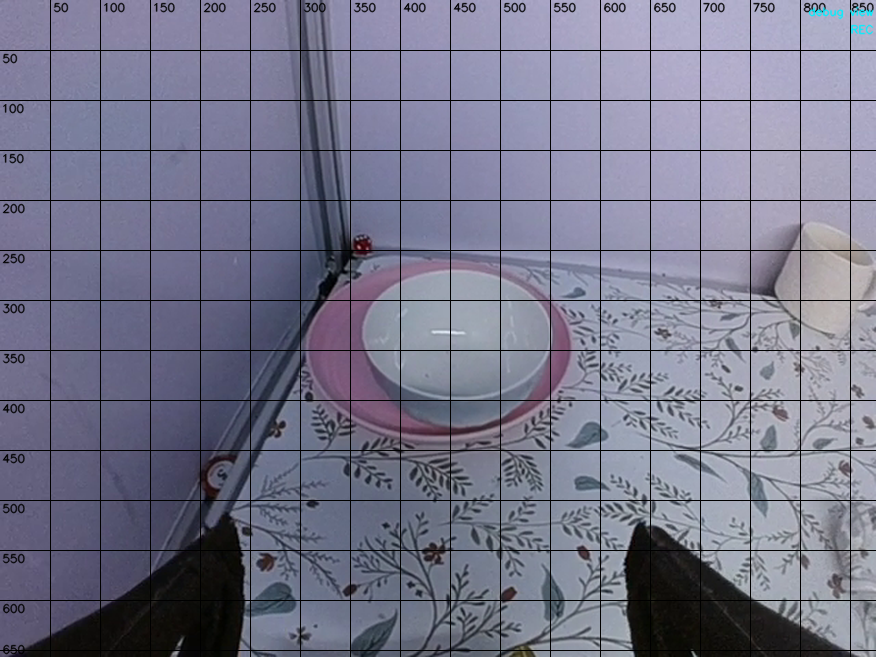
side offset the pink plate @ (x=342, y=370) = 6.6 cm to the left
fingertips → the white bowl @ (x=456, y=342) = 23.8 cm
